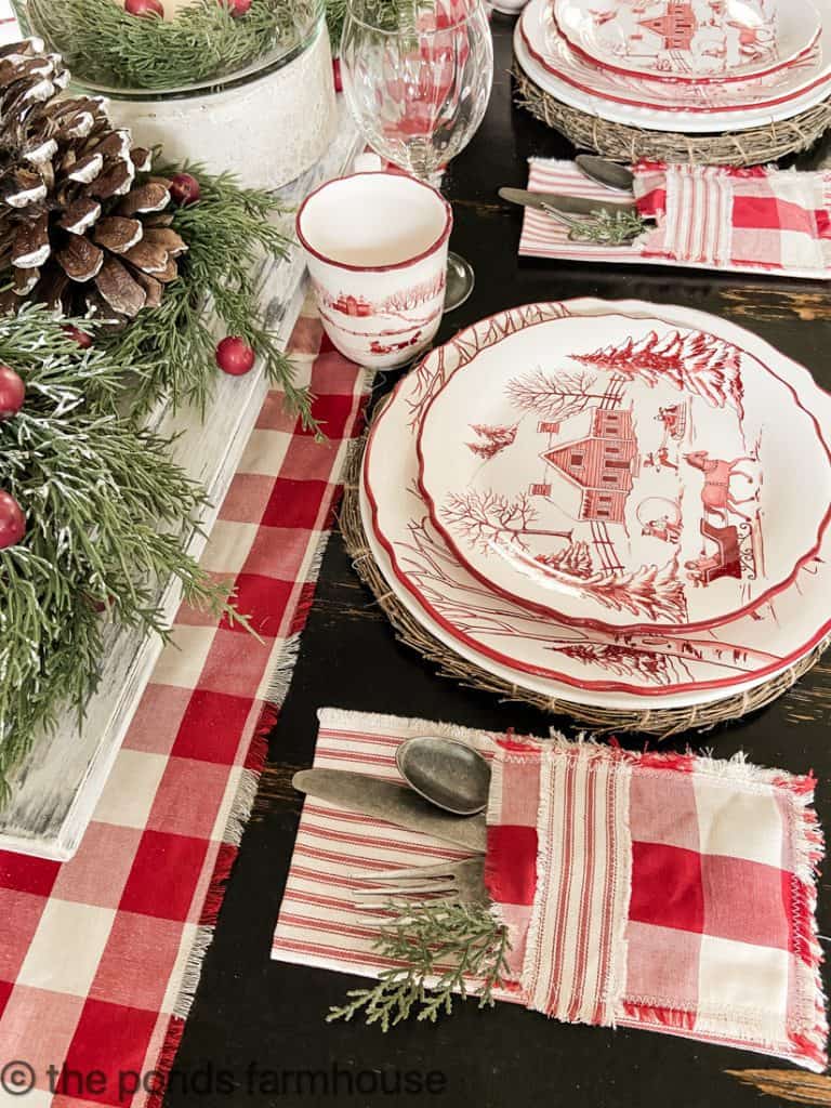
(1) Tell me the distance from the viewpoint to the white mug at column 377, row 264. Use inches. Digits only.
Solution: 31.1
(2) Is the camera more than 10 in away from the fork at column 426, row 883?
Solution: yes
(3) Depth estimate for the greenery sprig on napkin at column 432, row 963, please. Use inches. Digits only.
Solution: 22.4
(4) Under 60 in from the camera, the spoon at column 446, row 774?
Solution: yes
